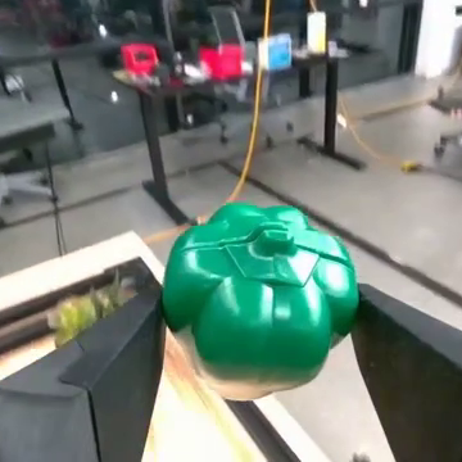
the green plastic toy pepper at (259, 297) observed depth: 9 cm
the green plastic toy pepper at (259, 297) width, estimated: 4 cm
